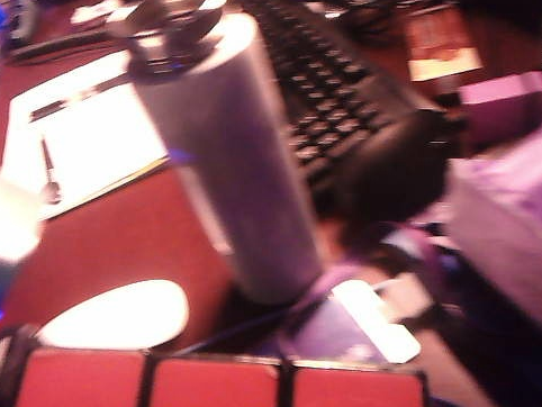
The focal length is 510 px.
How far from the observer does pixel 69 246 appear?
0.453 meters

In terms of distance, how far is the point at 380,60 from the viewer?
51.1 centimetres

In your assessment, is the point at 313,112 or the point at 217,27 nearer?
the point at 217,27

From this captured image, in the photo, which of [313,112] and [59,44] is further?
[59,44]

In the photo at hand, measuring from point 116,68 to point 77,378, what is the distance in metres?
0.655

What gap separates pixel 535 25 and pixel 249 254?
37.7 centimetres

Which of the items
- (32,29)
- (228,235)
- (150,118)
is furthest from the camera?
(32,29)

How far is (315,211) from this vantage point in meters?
0.388

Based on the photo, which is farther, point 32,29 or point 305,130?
point 32,29

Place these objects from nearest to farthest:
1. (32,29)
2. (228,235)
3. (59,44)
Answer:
(228,235) → (59,44) → (32,29)

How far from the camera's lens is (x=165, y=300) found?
1.188 ft

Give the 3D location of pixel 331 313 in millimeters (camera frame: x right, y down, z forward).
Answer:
(37, 68, 319)

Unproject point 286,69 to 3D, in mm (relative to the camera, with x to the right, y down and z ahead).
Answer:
(15, -133, 502)

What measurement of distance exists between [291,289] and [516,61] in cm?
30.1

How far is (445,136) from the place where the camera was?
35.3cm

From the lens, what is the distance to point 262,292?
1.094 feet

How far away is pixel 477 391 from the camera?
0.266 m

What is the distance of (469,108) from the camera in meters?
0.372

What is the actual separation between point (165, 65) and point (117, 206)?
0.889 feet

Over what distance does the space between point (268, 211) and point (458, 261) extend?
0.387 feet

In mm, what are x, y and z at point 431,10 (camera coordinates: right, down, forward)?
(166, -200, 520)

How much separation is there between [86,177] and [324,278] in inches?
11.28

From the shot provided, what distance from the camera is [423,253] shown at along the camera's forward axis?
309mm
